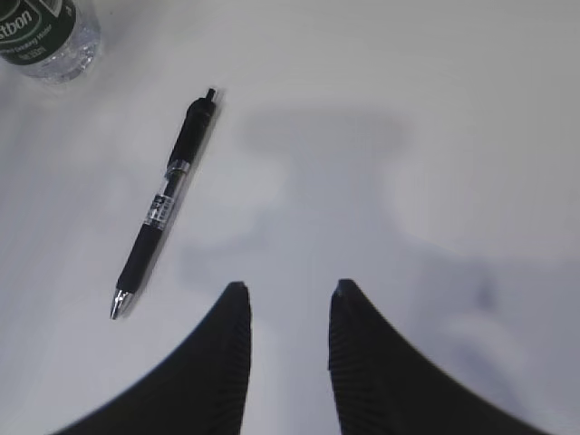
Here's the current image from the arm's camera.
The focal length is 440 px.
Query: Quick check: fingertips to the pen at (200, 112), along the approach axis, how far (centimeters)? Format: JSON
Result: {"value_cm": 17.4}
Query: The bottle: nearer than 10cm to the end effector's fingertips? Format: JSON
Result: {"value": false}
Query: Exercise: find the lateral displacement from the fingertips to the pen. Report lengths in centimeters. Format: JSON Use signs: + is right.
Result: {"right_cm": -5.0}
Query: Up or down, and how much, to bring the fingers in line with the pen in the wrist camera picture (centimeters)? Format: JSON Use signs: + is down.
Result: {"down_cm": -0.9}
